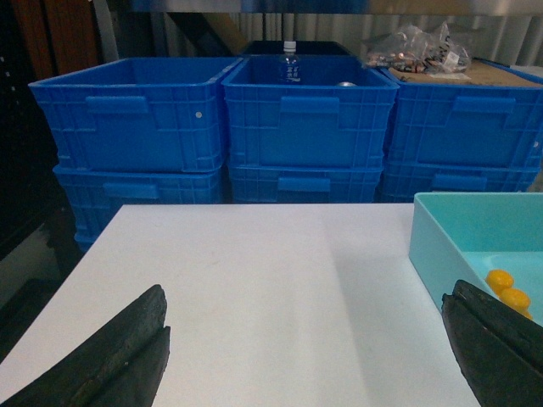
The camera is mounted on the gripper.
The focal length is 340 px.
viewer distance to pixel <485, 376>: 84 mm
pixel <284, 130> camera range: 636 mm
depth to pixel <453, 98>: 630 mm
